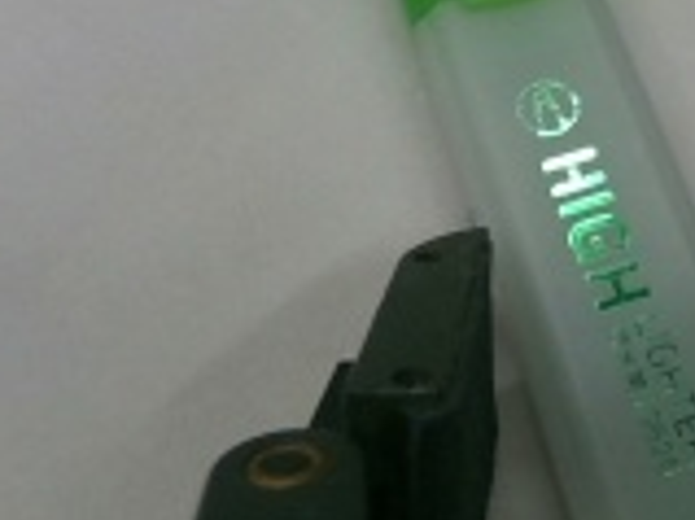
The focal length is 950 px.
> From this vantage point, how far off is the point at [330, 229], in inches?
4.7 inches
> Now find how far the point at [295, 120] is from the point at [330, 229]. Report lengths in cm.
1.6 centimeters
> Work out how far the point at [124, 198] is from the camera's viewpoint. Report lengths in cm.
12.6 centimeters
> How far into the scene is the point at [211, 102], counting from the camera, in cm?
12.9 centimeters
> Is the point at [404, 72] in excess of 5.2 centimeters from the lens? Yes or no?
yes
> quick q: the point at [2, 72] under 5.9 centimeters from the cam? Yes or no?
no
